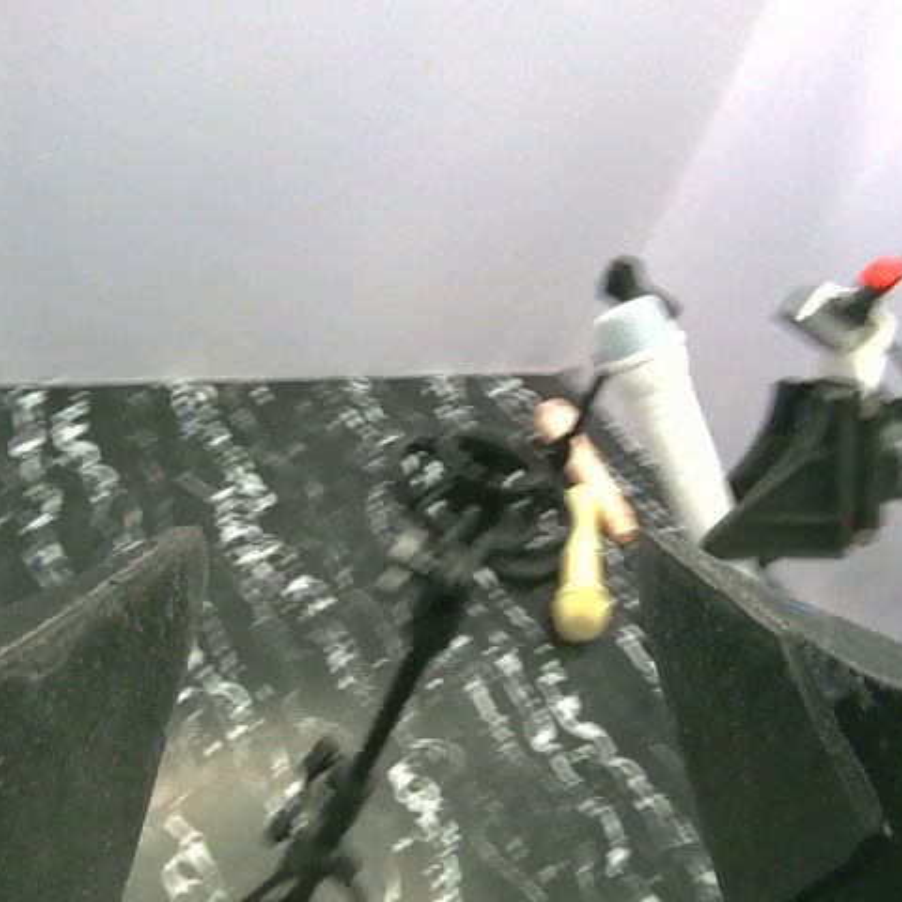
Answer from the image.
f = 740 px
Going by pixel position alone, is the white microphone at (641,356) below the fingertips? No.
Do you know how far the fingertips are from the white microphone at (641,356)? 0.325 meters.
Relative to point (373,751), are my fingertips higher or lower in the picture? Higher.
